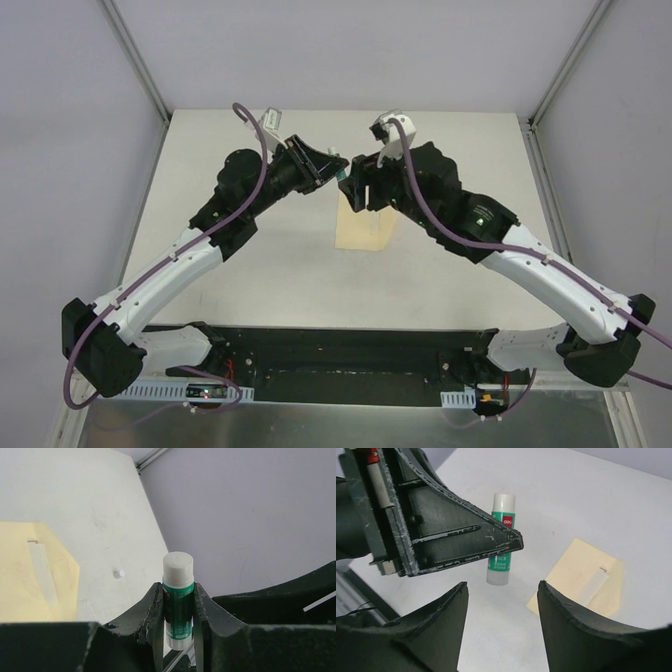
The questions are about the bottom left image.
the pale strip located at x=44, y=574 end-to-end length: 5.0 in
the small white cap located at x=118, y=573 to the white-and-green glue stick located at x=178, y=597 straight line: 17.1 in
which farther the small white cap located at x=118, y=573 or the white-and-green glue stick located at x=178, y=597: The small white cap
